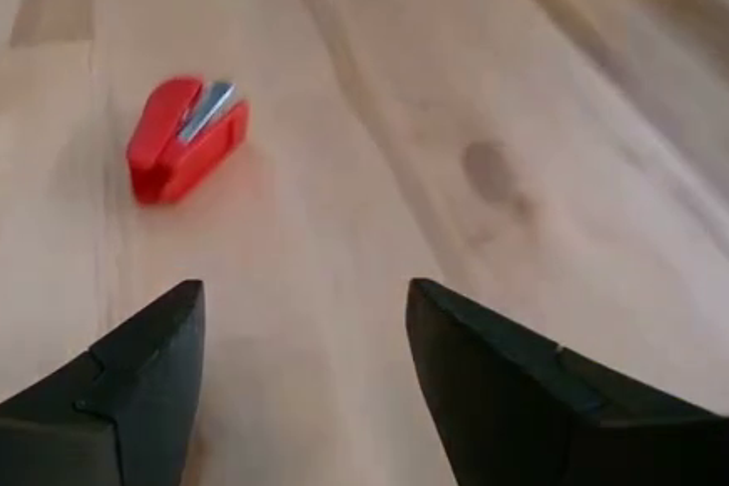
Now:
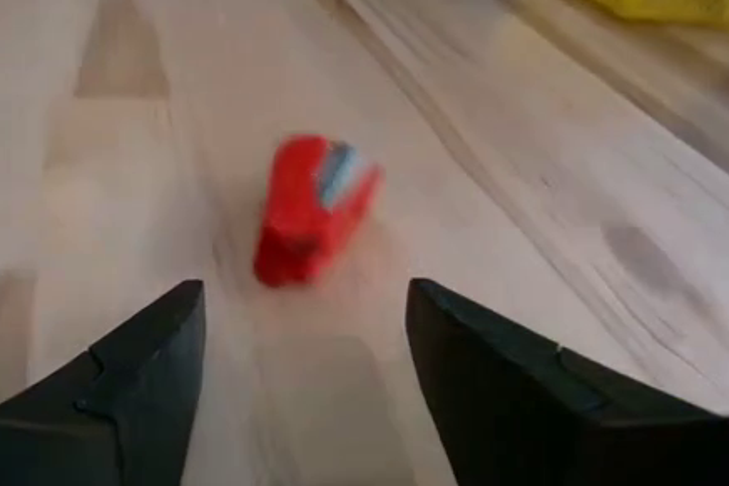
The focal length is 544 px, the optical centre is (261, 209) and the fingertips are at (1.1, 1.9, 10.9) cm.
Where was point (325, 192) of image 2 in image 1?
[184, 128]
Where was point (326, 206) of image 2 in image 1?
[183, 139]
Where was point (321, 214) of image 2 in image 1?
[177, 147]
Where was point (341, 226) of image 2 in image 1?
[200, 155]
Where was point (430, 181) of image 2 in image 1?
[311, 107]
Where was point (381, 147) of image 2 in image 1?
[272, 78]
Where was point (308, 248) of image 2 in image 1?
[162, 173]
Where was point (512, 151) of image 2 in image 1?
[401, 73]
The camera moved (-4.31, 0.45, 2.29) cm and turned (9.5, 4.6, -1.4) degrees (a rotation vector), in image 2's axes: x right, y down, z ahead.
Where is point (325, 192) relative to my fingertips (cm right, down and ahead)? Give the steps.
Match in image 1: (184, 128)
Lens distortion: small
Without the rotation = (184, 128) rotated by (-9.5, -4.6, 1.4) degrees = (141, 216)
Shift in x = 141 - 325 = -184 px
Pixels from centre = 141 - 261 = -120 px
Depth = (focal length · move right - pixels from centre · move ahead) / shift = (544 · (-4.31) - (-120) · 2.29) / (-184) = (-2344.64 - (-274.8)) / (-184) = -2069.84 / (-184) = 11.2 cm
Right of the camera = (x - centre x) · depth / focal length = (325 - 261) · 11.2 / 544 = 1.3 cm
Down from the camera = (y - centre y) · depth / focal length = (192 - 209) · 11.2 / 544 = -0.3 cm
From the fingertips = (right, down, depth) - fingertips = (1.3, -0.3, 11.2) - (1.1, 1.9, 10.9) = (0.2, -2.2, 0.3) cm
If I closed now, would that point be between the fingertips? no
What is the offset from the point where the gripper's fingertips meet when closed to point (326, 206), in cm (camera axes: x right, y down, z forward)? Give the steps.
Match in image 1: (183, 139)
Lens distortion: small
Without the rotation = (183, 139) rotated by (-9.5, -4.6, 1.4) degrees = (139, 227)
Shift in x = 139 - 326 = -187 px
Pixels from centre = 139 - 261 = -122 px
Depth = (focal length · move right - pixels from centre · move ahead) / shift = (544 · (-4.31) - (-122) · 2.29) / (-187) = (-2344.64 - (-279.38)) / (-187) = -2065.26 / (-187) = 11.0 cm
Right of the camera = (x - centre x) · depth / focal length = (326 - 261) · 11.0 / 544 = 1.3 cm
Down from the camera = (y - centre y) · depth / focal length = (206 - 209) · 11.0 / 544 = -0.1 cm
From the fingertips = (right, down, depth) - fingertips = (1.3, -0.1, 11.0) - (1.1, 1.9, 10.9) = (0.2, -2.0, 0.1) cm
If I closed now, would that point be between the fingertips? maybe
